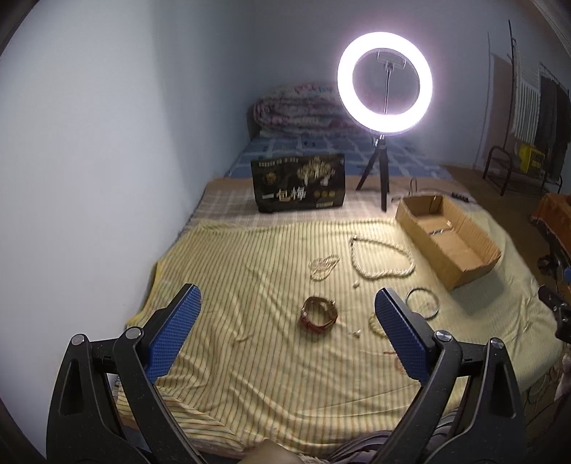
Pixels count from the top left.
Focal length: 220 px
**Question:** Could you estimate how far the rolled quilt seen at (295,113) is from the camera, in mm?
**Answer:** ~1139mm

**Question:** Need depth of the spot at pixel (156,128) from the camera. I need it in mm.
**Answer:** ~401mm

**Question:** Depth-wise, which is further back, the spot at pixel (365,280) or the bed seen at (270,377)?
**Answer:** the spot at pixel (365,280)

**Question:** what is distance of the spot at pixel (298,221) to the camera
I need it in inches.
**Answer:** ~21.7in

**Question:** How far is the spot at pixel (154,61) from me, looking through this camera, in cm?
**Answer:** ~32.5cm

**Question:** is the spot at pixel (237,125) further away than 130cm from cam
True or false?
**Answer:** false

